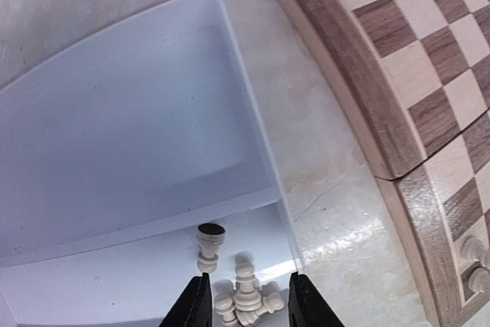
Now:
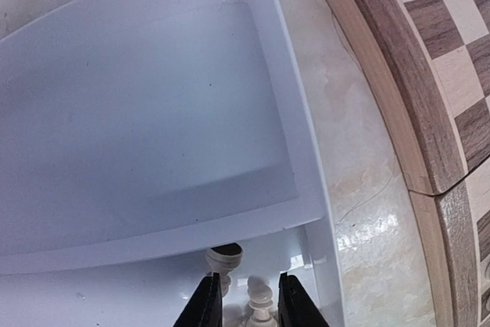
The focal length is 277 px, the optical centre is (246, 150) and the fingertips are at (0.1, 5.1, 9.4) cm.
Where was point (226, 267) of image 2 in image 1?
[213, 245]
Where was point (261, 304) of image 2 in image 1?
[245, 278]
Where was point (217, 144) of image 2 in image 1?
[200, 146]
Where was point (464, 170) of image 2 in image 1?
[422, 155]
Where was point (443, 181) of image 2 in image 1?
[399, 166]
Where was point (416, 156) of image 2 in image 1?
[372, 145]
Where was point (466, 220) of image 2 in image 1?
[431, 201]
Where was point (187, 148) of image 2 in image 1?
[176, 151]
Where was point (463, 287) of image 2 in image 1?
[436, 266]
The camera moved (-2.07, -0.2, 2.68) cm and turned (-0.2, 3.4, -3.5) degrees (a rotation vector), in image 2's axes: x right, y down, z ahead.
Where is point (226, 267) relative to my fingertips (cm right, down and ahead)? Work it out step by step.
Match in image 1: (213, 245)
Lens distortion: small
Without the rotation = (213, 245) rotated by (0.2, -3.4, 3.5) degrees = (190, 242)
Shift in x = 190 - 226 = -36 px
Pixels from centre = 190 - 246 = -56 px
Depth = (focal length · move right - pixels from centre · move ahead) / shift = (277 · (-2.07) - (-56) · 2.68) / (-36) = (-573.39 - (-150.08)) / (-36) = -423.31 / (-36) = 11.8 cm
Right of the camera ≈ -0.9 cm
Down from the camera ≈ 5.3 cm
From the fingertips = (right, down, depth) - fingertips = (-0.9, 5.3, 11.8) - (0.1, 5.1, 9.4) = (-1.0, 0.2, 2.4) cm
Between the fingers? no
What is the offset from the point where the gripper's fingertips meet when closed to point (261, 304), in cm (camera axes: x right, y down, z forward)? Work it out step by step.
Match in image 1: (245, 278)
Lens distortion: large, but it has little effect on this depth
Without the rotation = (245, 278) rotated by (0.2, -3.4, 3.5) degrees = (221, 276)
Shift in x = 221 - 261 = -40 px
Pixels from centre = 221 - 246 = -25 px
Depth = (focal length · move right - pixels from centre · move ahead) / shift = (277 · (-2.07) - (-25) · 2.68) / (-40) = (-573.39 - (-67)) / (-40) = -506.39 / (-40) = 12.7 cm
Right of the camera ≈ 0.8 cm
Down from the camera ≈ 7.9 cm
From the fingertips = (right, down, depth) - fingertips = (0.8, 7.9, 12.7) - (0.1, 5.1, 9.4) = (0.7, 2.8, 3.3) cm
Between the fingers? no
